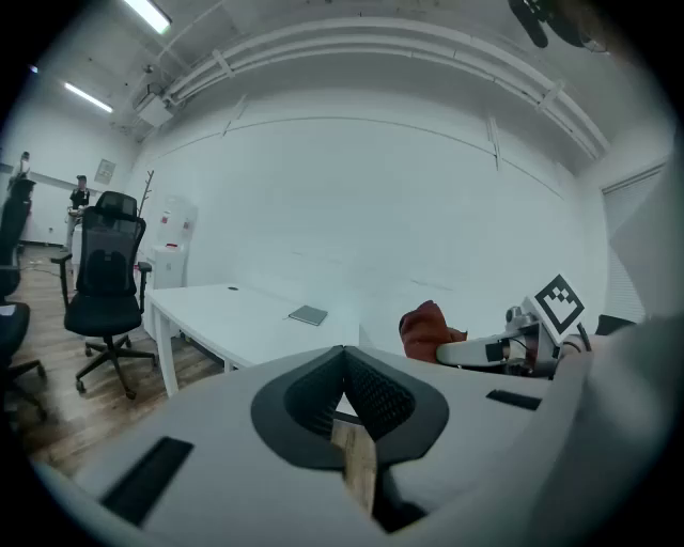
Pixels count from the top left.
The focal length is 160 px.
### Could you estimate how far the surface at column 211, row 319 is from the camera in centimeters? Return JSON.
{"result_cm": 49.1}

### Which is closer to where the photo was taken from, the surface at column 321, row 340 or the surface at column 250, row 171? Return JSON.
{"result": "surface at column 321, row 340"}

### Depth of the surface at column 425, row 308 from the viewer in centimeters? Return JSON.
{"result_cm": 20.0}

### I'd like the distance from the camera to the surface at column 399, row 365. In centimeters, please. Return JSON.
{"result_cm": 7.8}

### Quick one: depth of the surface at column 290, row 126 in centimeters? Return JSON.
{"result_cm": 107.0}

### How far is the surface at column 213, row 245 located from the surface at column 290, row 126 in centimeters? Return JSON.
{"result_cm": 119.9}

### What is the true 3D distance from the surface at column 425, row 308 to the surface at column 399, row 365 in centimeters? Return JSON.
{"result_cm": 14.6}

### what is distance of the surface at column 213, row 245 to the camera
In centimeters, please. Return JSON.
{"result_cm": 111.5}

